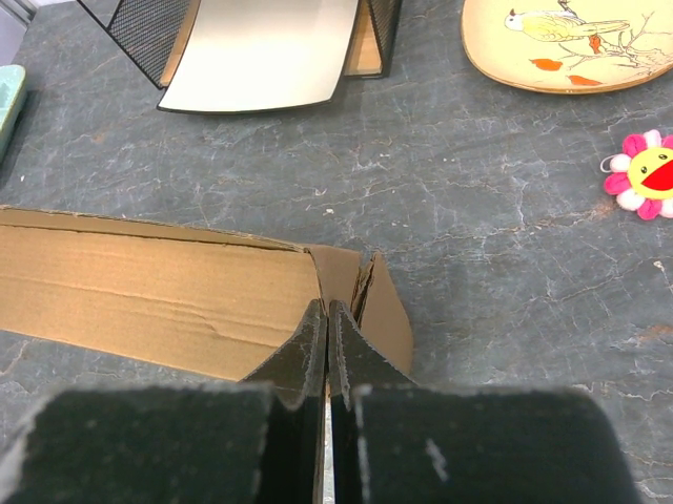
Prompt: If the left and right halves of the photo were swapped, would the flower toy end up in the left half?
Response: yes

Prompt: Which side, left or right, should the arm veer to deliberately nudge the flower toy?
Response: right

